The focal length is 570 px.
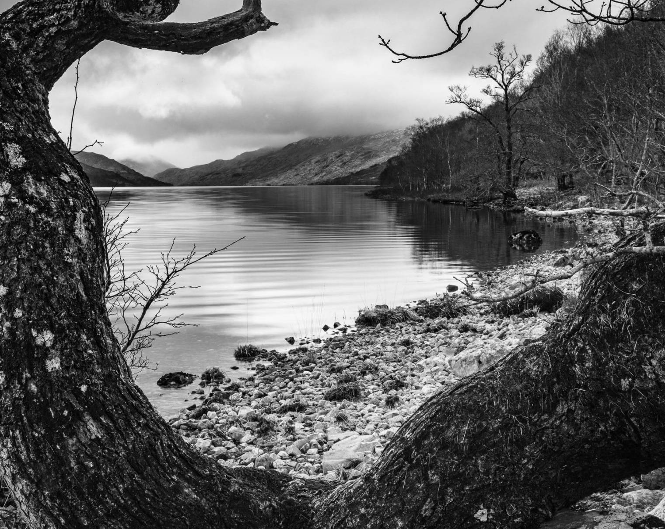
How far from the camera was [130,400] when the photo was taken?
8.04 feet

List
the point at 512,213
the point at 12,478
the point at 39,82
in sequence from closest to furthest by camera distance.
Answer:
the point at 12,478
the point at 39,82
the point at 512,213

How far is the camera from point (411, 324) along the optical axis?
14958mm

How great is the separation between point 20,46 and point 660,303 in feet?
11.1

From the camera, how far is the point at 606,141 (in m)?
37.3

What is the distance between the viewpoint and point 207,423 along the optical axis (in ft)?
28.2

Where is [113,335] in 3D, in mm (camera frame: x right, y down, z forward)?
(-961, 308, 2508)

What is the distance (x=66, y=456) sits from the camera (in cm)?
224

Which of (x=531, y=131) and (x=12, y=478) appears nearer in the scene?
(x=12, y=478)

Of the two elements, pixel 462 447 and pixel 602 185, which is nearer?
pixel 462 447

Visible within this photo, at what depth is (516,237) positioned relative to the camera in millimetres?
29974

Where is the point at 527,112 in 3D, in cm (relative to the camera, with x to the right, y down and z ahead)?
(2141, -1672, 6202)

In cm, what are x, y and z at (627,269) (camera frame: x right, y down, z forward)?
(147, 3, 285)

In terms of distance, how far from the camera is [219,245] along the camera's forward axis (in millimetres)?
36505

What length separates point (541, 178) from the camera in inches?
2594

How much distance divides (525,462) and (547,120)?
2074 inches

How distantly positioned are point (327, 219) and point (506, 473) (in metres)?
53.1

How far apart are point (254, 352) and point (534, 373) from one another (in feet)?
34.7

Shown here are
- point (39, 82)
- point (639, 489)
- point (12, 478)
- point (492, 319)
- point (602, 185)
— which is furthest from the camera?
point (492, 319)

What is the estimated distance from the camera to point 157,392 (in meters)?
10.4

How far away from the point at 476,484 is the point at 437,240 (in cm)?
3258

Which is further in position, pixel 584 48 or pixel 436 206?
pixel 436 206

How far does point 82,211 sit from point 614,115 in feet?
89.8
